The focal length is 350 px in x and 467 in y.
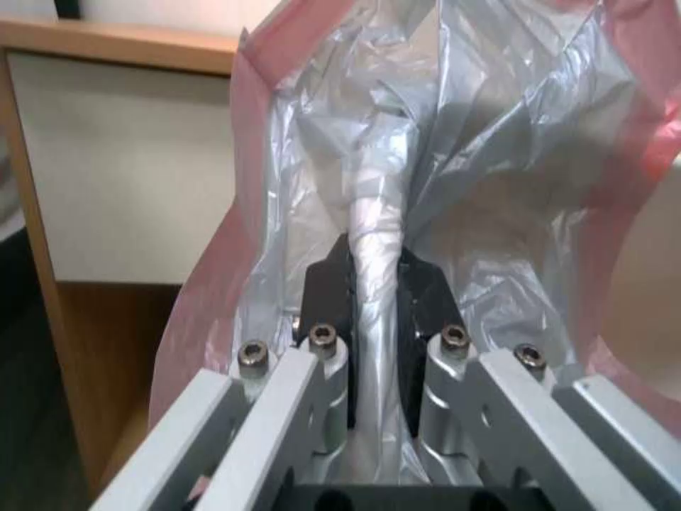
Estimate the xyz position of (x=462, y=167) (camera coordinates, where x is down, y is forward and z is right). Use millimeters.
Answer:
(-24, 126, 45)

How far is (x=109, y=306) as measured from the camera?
1.426ft

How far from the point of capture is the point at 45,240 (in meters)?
0.313

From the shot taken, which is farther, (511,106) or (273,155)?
(273,155)

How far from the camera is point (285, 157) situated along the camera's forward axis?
14.7 centimetres

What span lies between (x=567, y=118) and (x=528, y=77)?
0.018 m

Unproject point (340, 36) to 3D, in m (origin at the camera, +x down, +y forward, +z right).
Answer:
(-0.068, 0.142, 0.000)

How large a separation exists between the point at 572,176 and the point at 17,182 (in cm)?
40.5

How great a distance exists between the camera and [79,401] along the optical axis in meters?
0.382

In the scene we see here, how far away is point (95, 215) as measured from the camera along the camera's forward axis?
0.308 metres

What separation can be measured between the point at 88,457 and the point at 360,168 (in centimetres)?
47.1

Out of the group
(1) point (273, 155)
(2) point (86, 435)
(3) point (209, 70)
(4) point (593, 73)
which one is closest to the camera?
(4) point (593, 73)

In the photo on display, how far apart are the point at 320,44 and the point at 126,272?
0.915ft

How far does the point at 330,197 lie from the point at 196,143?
207mm

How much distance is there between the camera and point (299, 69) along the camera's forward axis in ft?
0.500

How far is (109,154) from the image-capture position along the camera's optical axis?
29.2 cm

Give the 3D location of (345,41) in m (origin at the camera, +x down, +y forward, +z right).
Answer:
(-0.065, 0.140, 0.003)

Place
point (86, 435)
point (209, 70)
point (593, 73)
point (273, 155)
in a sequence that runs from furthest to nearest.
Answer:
point (86, 435)
point (209, 70)
point (273, 155)
point (593, 73)

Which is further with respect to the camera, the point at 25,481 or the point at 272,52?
the point at 25,481

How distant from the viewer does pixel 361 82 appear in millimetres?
129

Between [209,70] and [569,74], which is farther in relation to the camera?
[209,70]

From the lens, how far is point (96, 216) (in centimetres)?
30.9

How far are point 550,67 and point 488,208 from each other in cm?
4.3
